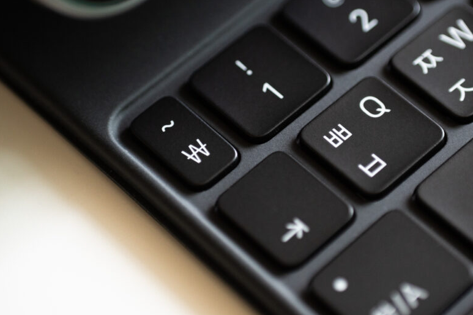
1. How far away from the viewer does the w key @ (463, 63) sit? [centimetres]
16.0 centimeters
